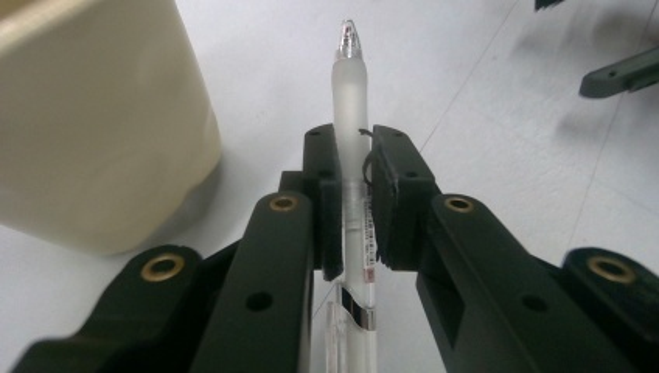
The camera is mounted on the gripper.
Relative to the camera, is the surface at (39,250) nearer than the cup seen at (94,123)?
No.
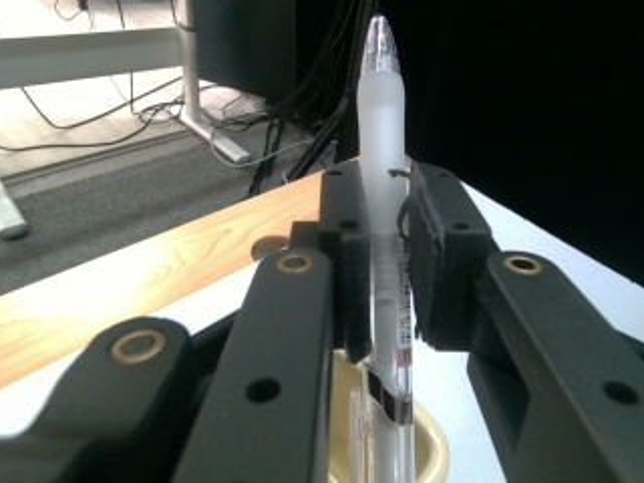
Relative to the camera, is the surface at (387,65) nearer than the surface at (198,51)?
Yes.
